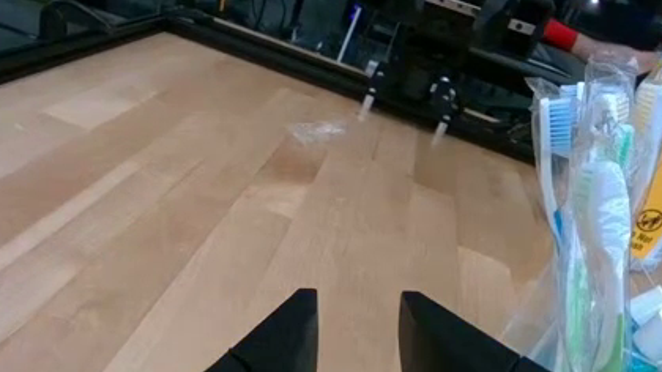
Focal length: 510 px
Looking through the camera, the surface at (112, 292) is about 28cm away.
Looking at the surface at (357, 256) and the surface at (607, 344), the camera sits closer to the surface at (607, 344).
The range from the camera to the surface at (134, 93) is 53cm.
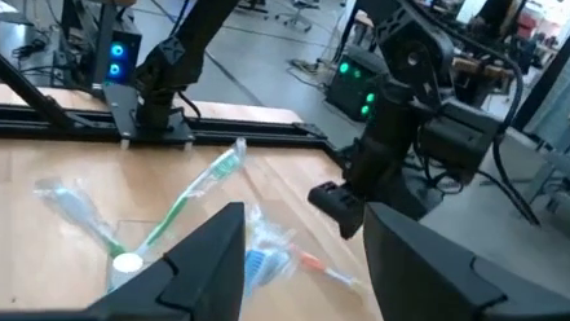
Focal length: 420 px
Looking through the camera, the surface at (63, 33) is about 260cm away.
Looking at the surface at (319, 118) and the surface at (221, 277), the camera sits closer to the surface at (221, 277).
The range from the camera to the surface at (147, 161) is 64cm.
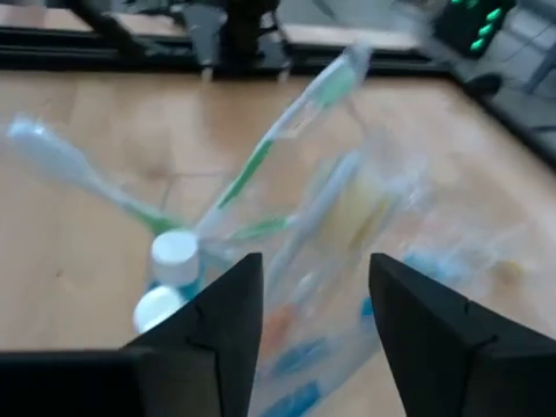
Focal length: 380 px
Looking through the camera, the surface at (313, 162) is about 41cm away.
Looking at the surface at (484, 214) and the surface at (27, 260), the camera sits closer to the surface at (27, 260).
The range from the camera to the surface at (300, 188) is 38cm.
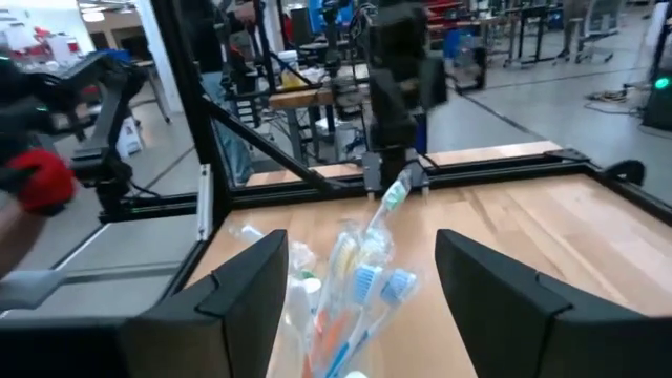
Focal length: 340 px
Looking through the camera, the surface at (203, 330) is about 5cm away.
Looking at the surface at (247, 108) and the surface at (602, 86), the camera sits closer to the surface at (247, 108).
The range from the camera to the surface at (501, 45) is 564cm.
